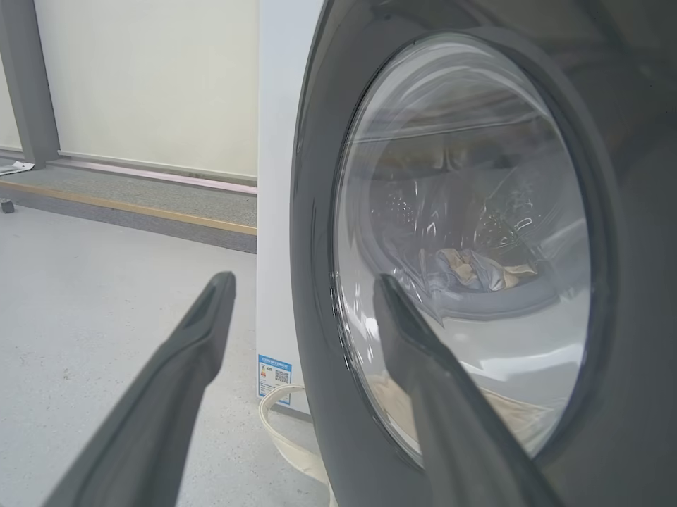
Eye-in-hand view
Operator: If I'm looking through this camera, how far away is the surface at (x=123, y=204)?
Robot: 1.383 metres
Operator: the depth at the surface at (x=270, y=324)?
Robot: 0.593 metres
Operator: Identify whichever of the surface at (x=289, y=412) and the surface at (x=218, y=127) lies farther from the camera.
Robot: The surface at (x=218, y=127)
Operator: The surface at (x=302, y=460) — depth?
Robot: 0.420 metres
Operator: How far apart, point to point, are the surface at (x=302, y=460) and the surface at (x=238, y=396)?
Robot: 0.341 metres
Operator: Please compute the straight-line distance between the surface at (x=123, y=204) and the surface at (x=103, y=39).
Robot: 0.737 metres
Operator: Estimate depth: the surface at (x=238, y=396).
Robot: 0.715 metres
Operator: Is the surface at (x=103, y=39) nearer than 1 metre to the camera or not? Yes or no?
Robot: No
